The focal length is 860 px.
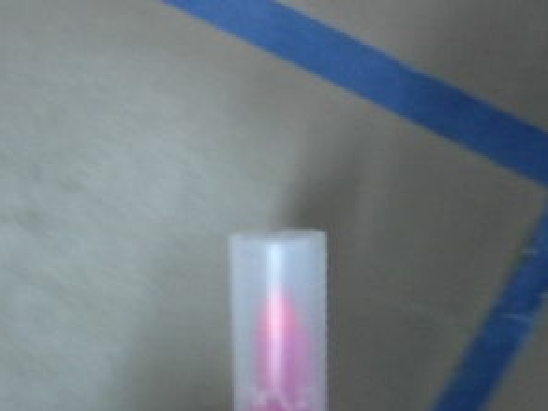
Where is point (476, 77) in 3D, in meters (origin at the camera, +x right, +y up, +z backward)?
(0.042, 0.026, -0.185)

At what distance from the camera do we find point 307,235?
0.475 feet

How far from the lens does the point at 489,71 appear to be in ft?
0.61

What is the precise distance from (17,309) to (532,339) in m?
0.11

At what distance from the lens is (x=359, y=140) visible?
0.606 feet

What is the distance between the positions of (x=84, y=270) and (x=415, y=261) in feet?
0.24

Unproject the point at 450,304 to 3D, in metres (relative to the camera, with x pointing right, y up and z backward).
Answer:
(0.038, -0.021, -0.188)

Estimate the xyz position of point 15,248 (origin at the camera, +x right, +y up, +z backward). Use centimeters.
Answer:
(-5.6, -0.9, -18.4)

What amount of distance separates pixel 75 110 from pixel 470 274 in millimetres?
92

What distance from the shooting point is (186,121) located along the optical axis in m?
0.18

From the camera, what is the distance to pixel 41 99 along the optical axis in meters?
0.18

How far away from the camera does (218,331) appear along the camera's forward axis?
0.614 ft

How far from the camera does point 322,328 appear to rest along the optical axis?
14.4 centimetres

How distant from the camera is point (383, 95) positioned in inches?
7.25

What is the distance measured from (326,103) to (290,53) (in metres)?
0.01

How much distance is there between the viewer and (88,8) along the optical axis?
0.595 ft

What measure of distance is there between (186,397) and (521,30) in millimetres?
105

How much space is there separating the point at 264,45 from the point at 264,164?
2.5 centimetres
